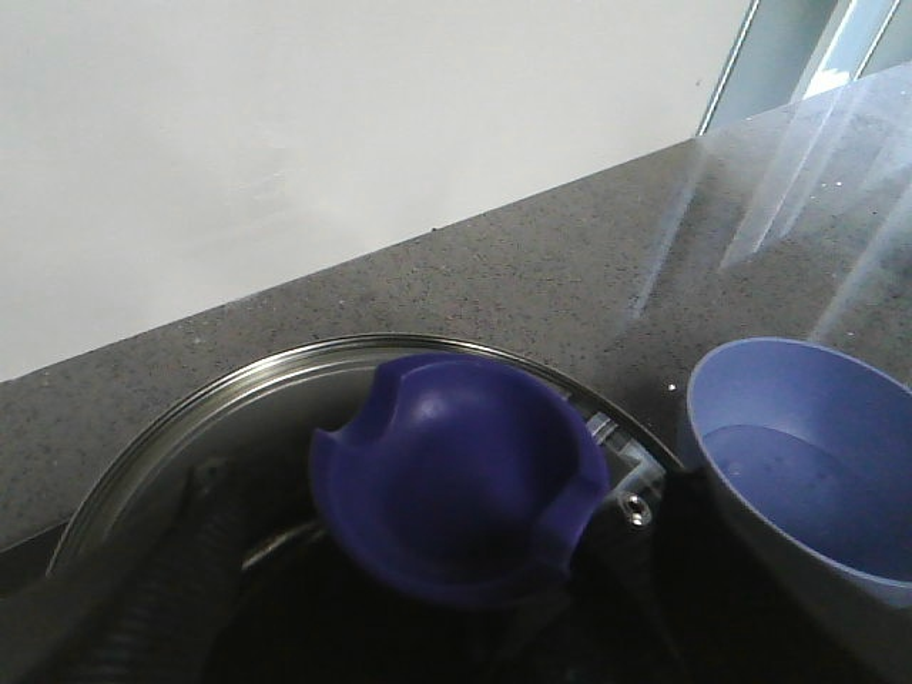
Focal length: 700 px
(1) Do you know how wide the rounded blue knob is, in millimeters? A rough figure will do. Answer in a sentence.
Solution: From the image, the width of the rounded blue knob is estimated at 53 millimetres.
